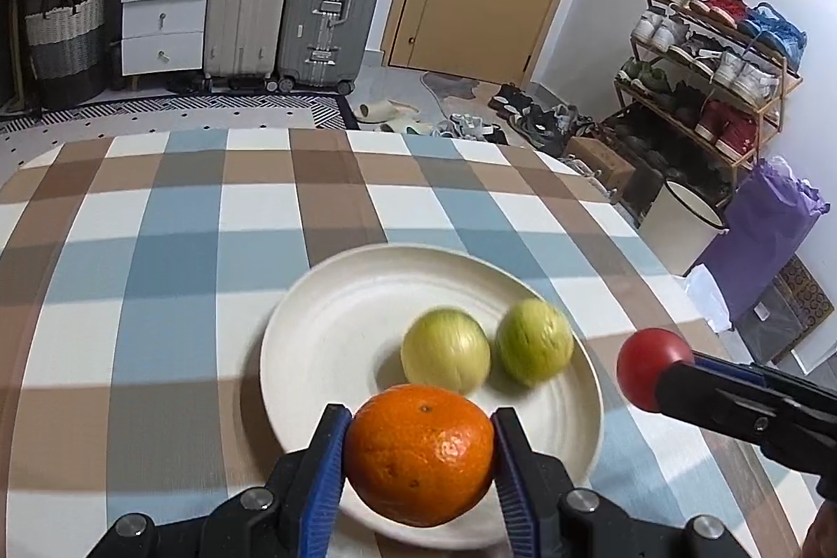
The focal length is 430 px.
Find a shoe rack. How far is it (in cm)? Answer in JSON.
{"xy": [768, 121], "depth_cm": 103.1}
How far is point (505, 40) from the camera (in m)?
2.123
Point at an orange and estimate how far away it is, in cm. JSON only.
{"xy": [418, 453], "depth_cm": 9.7}
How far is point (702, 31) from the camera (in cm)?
112.9
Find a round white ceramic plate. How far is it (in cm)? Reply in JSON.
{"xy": [336, 330], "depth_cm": 25.5}
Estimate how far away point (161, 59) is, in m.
1.253
